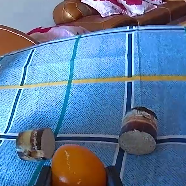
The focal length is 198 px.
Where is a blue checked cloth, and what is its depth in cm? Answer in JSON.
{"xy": [106, 78], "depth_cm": 23.8}
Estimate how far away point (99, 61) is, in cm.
24.7
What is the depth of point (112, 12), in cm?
183.9
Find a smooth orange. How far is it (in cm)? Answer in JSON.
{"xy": [79, 177], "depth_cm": 10.2}
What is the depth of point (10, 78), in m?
0.298
